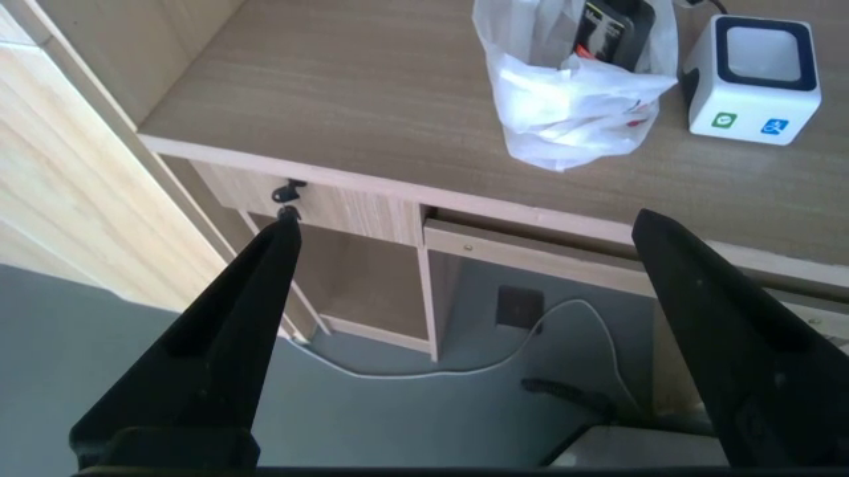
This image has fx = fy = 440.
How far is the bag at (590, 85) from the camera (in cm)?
39.6
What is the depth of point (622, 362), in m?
1.049
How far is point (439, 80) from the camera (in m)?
0.514
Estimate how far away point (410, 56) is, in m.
0.540
